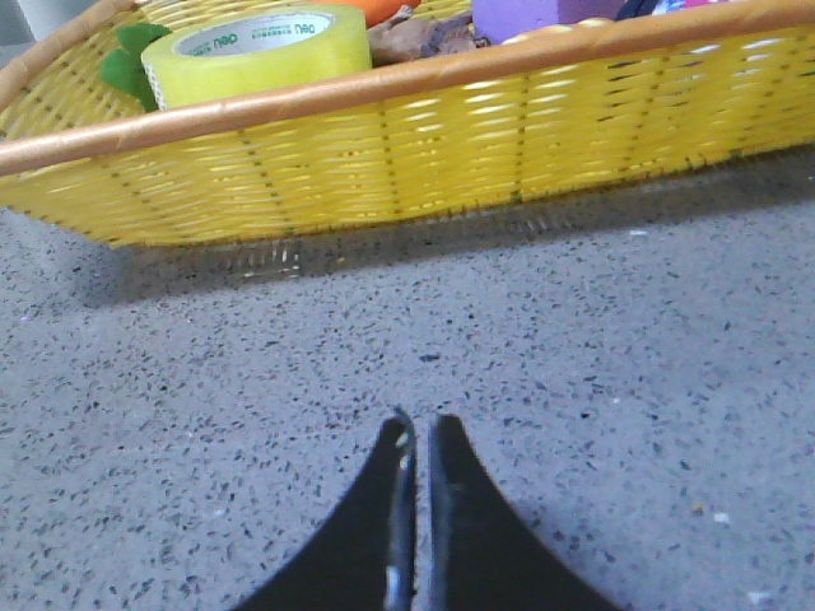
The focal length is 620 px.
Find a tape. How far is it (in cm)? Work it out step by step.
Location: (303, 43)
Endpoints: (146, 71), (365, 31)
Size in pixels = √((365 − 146)² + (71 − 31)²) = 223 px
True size ≈ 10.7 cm
Distance from the camera = focal length × true size ÷ size in pixels = 620 × 10.7 ÷ 223 = 29.7 cm
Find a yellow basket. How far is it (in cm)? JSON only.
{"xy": [573, 108], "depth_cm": 20.6}
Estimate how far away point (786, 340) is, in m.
0.182
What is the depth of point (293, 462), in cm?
16.9
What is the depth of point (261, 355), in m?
0.205
